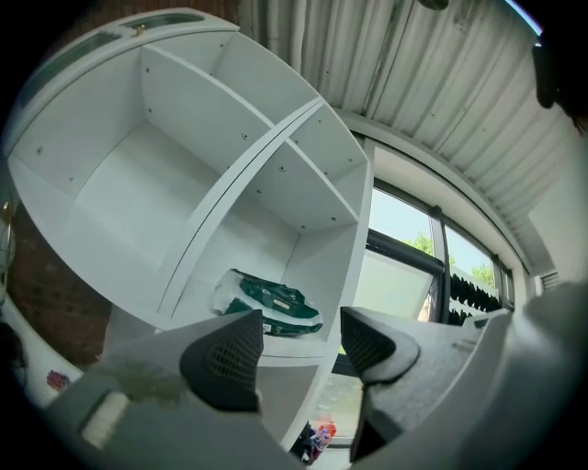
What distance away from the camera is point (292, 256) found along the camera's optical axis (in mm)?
469

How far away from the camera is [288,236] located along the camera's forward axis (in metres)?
0.476

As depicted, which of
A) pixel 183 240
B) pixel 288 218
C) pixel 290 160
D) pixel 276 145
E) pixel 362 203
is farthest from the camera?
pixel 288 218

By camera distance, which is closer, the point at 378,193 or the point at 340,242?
the point at 340,242

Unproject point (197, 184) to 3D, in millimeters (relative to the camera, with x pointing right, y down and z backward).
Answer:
(-266, -140, -312)

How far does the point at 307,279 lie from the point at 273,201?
0.236 m

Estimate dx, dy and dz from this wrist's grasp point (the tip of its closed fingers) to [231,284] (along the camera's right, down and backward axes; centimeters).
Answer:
(-8.8, 0.4, -4.6)

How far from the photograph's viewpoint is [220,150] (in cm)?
27.2

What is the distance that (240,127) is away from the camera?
207 mm

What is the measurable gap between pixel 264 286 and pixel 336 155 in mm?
518

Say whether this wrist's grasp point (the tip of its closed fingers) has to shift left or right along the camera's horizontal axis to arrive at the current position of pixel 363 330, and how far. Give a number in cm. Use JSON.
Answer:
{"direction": "right", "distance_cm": 2.5}

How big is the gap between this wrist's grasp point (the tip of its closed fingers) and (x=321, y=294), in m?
0.210

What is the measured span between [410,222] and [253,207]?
1.353 metres

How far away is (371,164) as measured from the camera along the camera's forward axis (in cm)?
81.5

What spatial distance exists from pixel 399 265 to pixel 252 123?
1.196 m

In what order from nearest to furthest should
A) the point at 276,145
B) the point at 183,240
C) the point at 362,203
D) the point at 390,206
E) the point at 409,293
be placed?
the point at 183,240
the point at 276,145
the point at 362,203
the point at 409,293
the point at 390,206

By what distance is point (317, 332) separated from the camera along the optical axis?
0.247 metres

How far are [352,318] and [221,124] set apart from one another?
13.85 inches

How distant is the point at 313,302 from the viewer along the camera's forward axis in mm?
301

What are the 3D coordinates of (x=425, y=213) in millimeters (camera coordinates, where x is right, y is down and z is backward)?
(1301, -241, -1103)

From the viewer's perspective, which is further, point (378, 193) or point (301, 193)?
point (378, 193)

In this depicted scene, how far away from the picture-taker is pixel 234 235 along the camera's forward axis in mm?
366

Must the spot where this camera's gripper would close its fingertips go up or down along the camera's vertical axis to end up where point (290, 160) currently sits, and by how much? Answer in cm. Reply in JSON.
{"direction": "up", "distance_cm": 20.0}

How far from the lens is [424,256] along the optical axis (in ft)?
2.637

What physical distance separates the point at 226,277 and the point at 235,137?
0.264 m

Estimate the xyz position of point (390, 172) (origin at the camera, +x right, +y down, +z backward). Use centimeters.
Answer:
(83.5, -58.3, -103.9)

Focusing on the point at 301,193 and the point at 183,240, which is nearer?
the point at 183,240
